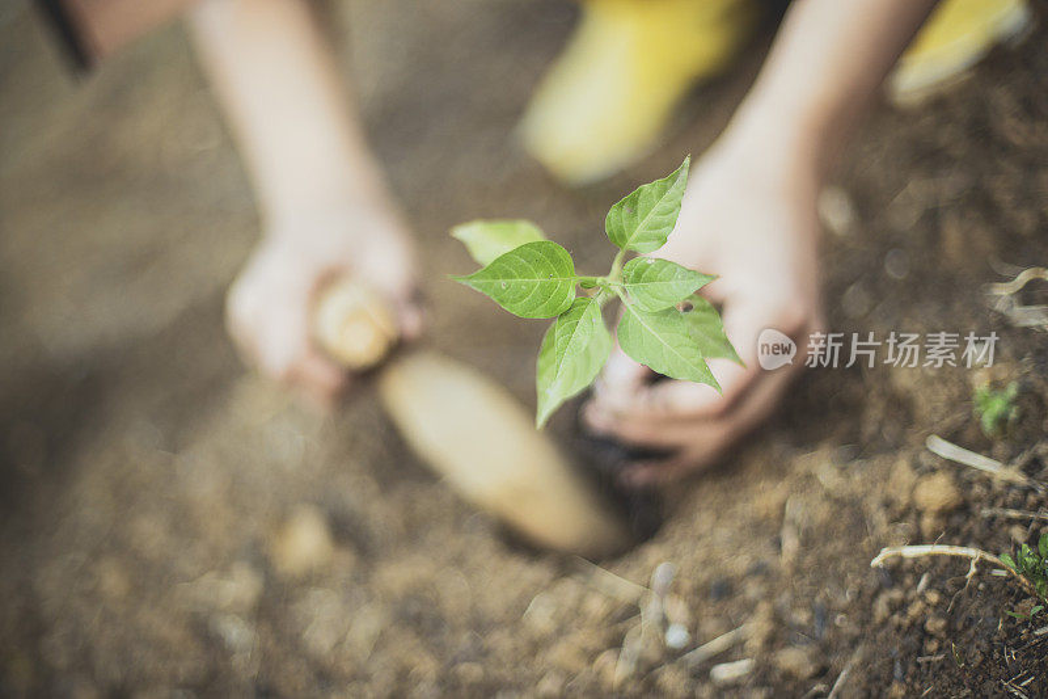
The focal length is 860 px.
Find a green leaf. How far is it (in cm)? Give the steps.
Location: (570, 356)
Opposite edges: (539, 426), (596, 302)
Size in pixels = √((596 - 539)² + (426 - 302)²) = 136 px
Actual size ≈ 5.1 cm
Depth = focal length × actual size / size in pixels = 860 × 5.1 / 136 = 32.2 cm
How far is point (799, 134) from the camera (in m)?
0.44
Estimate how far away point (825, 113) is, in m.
0.44
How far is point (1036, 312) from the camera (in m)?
0.45
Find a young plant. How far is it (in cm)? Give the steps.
Location: (580, 315)
Opposite edges: (455, 278), (719, 320)
Size in pixels = √((719 - 455)² + (320 - 278)²) = 267 px
Actual size ≈ 10.0 cm
Depth = focal length × actual size / size in pixels = 860 × 10.0 / 267 = 32.2 cm
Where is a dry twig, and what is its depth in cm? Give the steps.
Location: (950, 552)
Opposite edges: (882, 548), (1032, 585)
Size in pixels = √((1032 - 882)² + (585 - 548)²) = 154 px
Actual size ≈ 7.1 cm
Depth = focal length × actual size / size in pixels = 860 × 7.1 / 154 = 39.6 cm
